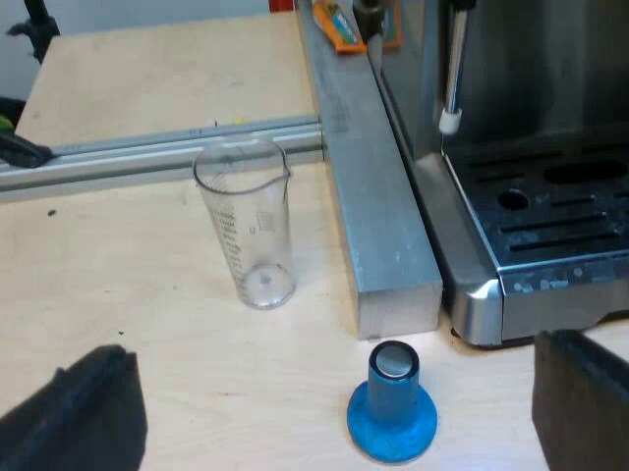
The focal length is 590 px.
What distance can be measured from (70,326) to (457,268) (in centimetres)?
26.1

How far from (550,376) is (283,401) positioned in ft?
0.87

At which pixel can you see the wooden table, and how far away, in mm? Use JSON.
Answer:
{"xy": [147, 324], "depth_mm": 405}

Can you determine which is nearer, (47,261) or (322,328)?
(322,328)

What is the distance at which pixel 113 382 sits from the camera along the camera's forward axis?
0.10 meters

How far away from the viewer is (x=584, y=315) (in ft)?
1.17

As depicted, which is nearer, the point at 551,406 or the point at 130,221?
the point at 551,406

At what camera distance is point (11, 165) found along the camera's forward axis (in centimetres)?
49.1

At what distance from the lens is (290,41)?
2.143ft

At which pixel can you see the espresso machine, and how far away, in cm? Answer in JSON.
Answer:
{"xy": [531, 245], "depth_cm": 35.6}

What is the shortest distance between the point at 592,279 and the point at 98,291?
325 millimetres

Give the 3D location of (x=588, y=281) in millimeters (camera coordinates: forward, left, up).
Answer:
(341, -151, -18)

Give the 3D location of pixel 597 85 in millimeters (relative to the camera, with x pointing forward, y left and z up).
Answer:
(400, -183, 110)

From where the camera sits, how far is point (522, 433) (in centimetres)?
33.6

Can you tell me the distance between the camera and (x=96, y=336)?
40.1 centimetres

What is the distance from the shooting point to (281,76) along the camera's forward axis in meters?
0.61

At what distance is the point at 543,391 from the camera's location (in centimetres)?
11.6

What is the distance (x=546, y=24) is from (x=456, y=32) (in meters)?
0.06

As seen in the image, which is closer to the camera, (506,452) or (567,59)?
(506,452)
